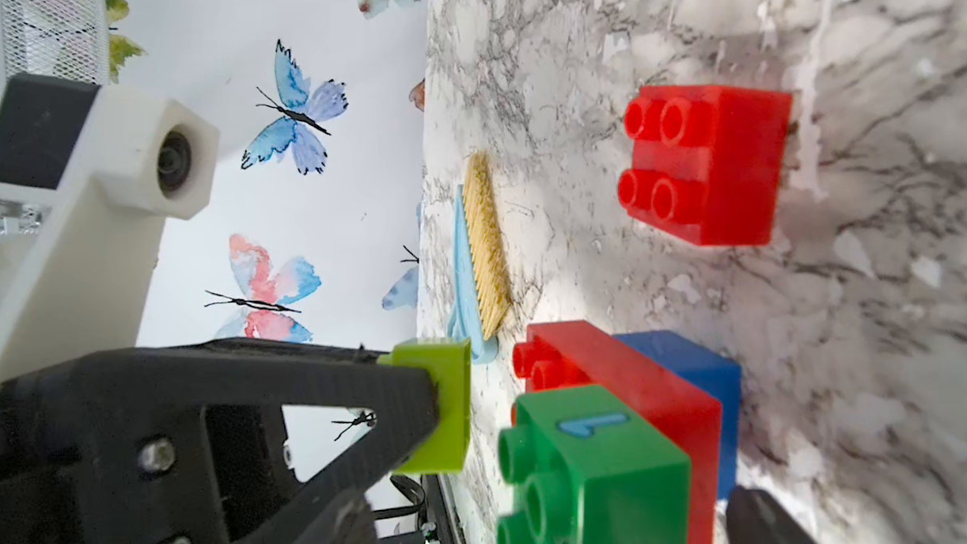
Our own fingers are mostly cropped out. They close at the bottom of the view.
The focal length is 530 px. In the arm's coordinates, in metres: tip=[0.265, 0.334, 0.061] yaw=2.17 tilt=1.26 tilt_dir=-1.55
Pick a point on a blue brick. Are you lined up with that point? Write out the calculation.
Blue brick: at (668, 348)
Where the gripper would land if lowered straight down: (540, 525)
Gap right in the picture ≈ -0.027 m (measured parallel to the ground, though from here the point appears right of the landing spot)
Gap up in the picture ≈ 0.024 m
Picture right, in the arm's axes = (cos(yaw), sin(yaw)) = (cos(2.17), sin(2.17)) = (-0.564, 0.826)
Picture up, in the arm's axes = (-sin(yaw), cos(yaw)) = (-0.826, -0.564)
Move = gap right × picture right + gap up × picture up = -0.027 × (-0.564, 0.826) + 0.024 × (-0.826, -0.564) = (-0.005, -0.036) m
Goal = tip + move = (0.265, 0.334) + (-0.005, -0.036) = (0.260, 0.298) m
Distance to move = √((-0.005)² + (-0.036)²) = 0.036 m
Lined up (within 0.02 m)? 0.036 ≥ 0.02, so no
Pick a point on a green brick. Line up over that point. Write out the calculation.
Green brick: at (593, 530)
Where the gripper would land if lowered straight down: (540, 525)
Gap right in the picture ≈ 0.017 m
Gap up in the picture ≈ 0.005 m
Picture right, in the arm's axes = (cos(yaw), sin(yaw)) = (cos(2.17), sin(2.17)) = (-0.564, 0.826)
Picture up, in the arm's axes = (-sin(yaw), cos(yaw)) = (-0.826, -0.564)
Move = gap right × picture right + gap up × picture up = 0.017 × (-0.564, 0.826) + 0.005 × (-0.826, -0.564) = (-0.014, 0.011) m
Goal = tip + move = (0.265, 0.334) + (-0.014, 0.011) = (0.251, 0.345) m
Distance to move = √((-0.014)² + 0.011²) = 0.018 m
Lined up before moving (within 0.02 m)? 0.018 < 0.02, so yes
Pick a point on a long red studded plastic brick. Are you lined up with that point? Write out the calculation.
Long red studded plastic brick: at (567, 355)
Where the gripper would land if lowered straight down: (540, 525)
Gap right in the picture ≈ -0.029 m (measured parallel to the ground, though from here the point appears right of the landing spot)
Gap up in the picture ≈ 0.023 m
Picture right, in the arm's axes = (cos(yaw), sin(yaw)) = (cos(2.17), sin(2.17)) = (-0.564, 0.826)
Picture up, in the arm's axes = (-sin(yaw), cos(yaw)) = (-0.826, -0.564)
Move = gap right × picture right + gap up × picture up = -0.029 × (-0.564, 0.826) + 0.023 × (-0.826, -0.564) = (-0.003, -0.037) m
Goal = tip + move = (0.265, 0.334) + (-0.003, -0.037) = (0.262, 0.297) m
Distance to move = √((-0.003)² + (-0.037)²) = 0.037 m
Lined up (within 0.02 m)? 0.037 ≥ 0.02, so no
